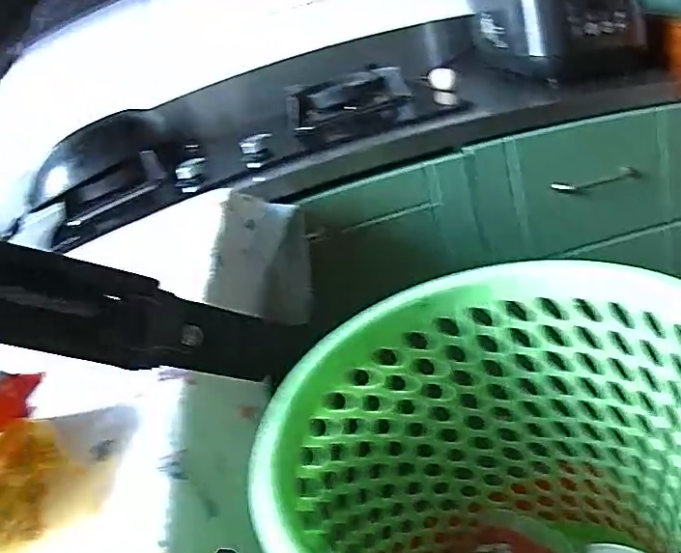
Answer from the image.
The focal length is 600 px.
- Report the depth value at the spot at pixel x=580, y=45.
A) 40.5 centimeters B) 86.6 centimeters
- B) 86.6 centimeters
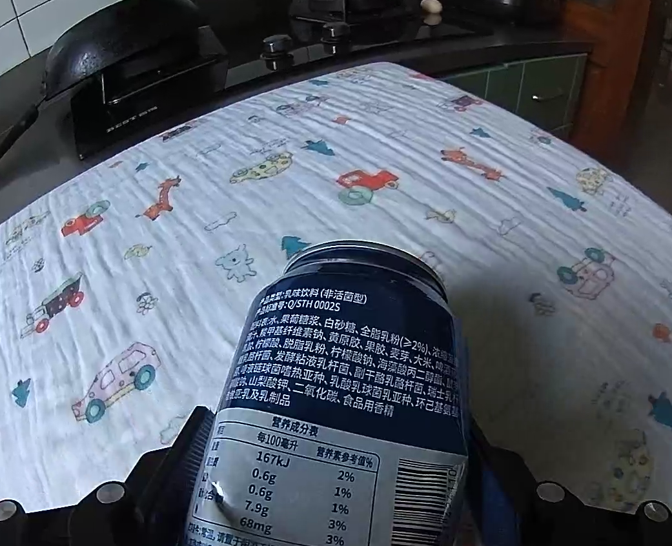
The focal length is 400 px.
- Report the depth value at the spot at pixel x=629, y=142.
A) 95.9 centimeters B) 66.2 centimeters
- A) 95.9 centimeters
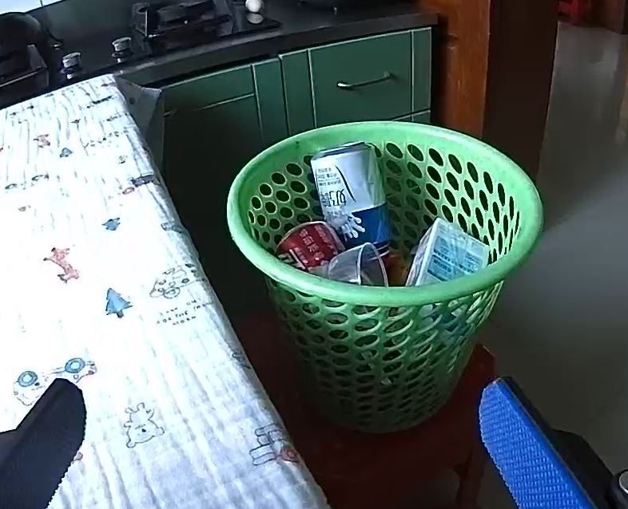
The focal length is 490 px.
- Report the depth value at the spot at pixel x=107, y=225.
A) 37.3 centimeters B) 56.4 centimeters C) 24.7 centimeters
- A) 37.3 centimeters
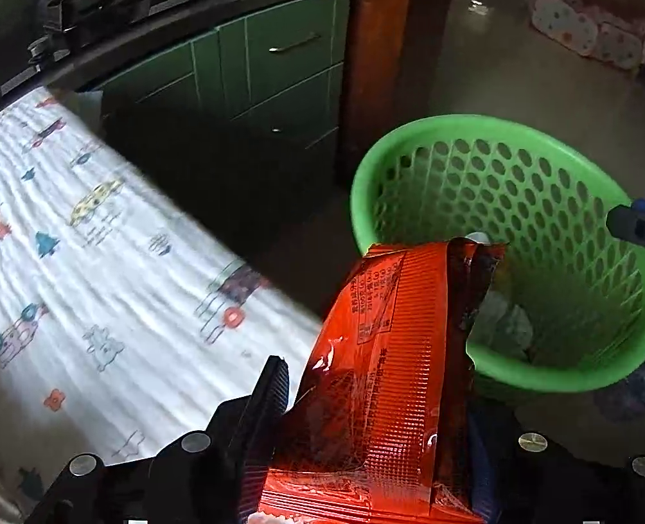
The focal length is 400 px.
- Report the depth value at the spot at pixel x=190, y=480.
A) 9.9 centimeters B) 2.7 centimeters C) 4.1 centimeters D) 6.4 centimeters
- D) 6.4 centimeters
